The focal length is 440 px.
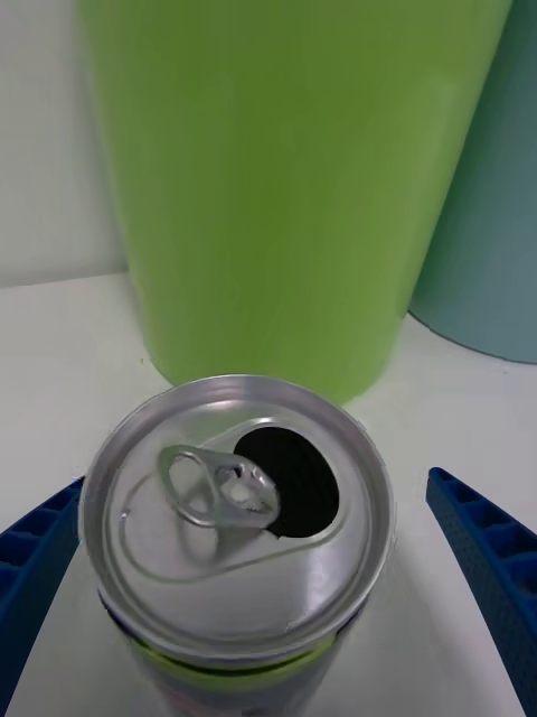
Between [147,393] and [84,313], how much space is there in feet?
0.282

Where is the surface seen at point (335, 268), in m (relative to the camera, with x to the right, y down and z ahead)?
(0.025, -0.034, 0.162)

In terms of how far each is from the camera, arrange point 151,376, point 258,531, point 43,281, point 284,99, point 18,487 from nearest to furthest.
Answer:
point 258,531, point 284,99, point 18,487, point 151,376, point 43,281

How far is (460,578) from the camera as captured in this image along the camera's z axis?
162mm

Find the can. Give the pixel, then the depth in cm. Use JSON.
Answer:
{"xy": [239, 515], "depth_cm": 7.3}

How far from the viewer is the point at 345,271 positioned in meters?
0.165

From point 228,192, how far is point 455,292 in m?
0.161

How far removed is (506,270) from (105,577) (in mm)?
229

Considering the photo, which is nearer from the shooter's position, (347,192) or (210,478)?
(210,478)

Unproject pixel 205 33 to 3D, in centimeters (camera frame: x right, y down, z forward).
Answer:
(-1.6, -8.6, 11.4)

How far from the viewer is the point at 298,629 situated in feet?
0.199

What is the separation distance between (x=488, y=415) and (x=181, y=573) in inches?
8.07

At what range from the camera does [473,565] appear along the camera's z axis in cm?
11.0

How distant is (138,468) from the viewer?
78 millimetres

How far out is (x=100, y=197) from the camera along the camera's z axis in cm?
27.5

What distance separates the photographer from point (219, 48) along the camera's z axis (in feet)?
0.378

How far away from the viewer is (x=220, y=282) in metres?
0.169

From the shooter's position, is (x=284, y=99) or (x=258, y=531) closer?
(x=258, y=531)
